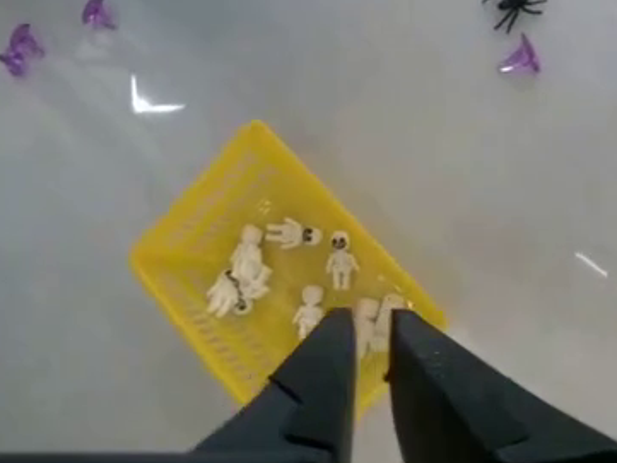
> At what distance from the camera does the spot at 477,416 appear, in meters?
Approximately 0.065 meters.
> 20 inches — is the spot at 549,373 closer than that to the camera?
yes
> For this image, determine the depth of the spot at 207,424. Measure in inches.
14.1 inches, roughly.
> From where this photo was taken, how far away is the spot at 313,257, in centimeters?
I'd say 33.8 centimeters.
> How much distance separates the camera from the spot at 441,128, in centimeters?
I'd say 32.6 centimeters.
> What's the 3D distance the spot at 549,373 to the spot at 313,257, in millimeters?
approx 149 millimeters
